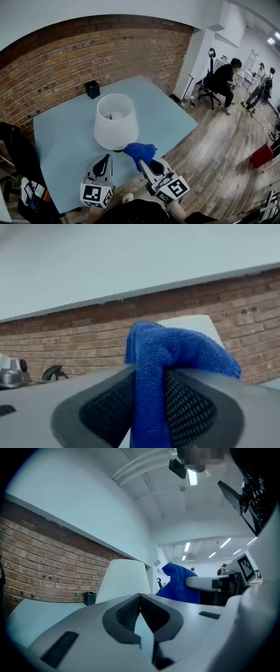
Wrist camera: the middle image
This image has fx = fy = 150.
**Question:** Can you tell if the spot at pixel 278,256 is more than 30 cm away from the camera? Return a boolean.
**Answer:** true

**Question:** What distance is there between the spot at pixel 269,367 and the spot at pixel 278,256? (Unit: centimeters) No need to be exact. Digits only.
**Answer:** 71

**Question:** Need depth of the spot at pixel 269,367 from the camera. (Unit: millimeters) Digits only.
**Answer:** 727

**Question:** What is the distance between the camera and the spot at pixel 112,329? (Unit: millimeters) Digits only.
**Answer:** 1041

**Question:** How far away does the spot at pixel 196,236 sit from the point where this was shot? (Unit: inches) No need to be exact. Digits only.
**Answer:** 30

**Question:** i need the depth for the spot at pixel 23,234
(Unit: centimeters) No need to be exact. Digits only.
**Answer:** 142

